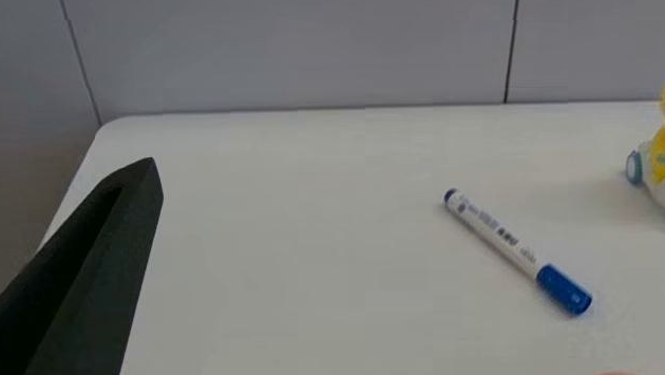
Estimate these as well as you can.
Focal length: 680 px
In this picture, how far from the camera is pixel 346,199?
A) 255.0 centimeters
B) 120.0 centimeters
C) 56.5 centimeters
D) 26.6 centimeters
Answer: C)
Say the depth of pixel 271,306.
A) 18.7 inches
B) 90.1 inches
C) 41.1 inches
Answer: A)
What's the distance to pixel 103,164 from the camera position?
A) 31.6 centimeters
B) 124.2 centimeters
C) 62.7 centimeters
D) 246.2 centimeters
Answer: C)
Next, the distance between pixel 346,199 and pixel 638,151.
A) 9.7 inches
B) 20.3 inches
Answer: A)
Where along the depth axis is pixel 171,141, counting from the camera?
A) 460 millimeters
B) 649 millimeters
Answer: B)
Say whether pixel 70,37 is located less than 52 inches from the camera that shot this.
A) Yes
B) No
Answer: A)
